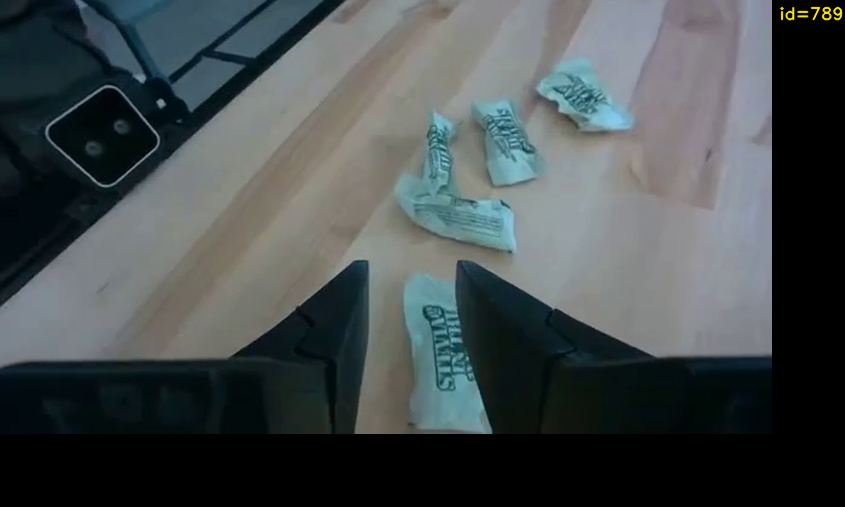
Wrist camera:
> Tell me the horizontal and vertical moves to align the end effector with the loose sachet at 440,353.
0.9 centimetres to the right, 3.7 centimetres down
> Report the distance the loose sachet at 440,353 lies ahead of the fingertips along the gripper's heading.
approximately 1.4 centimetres
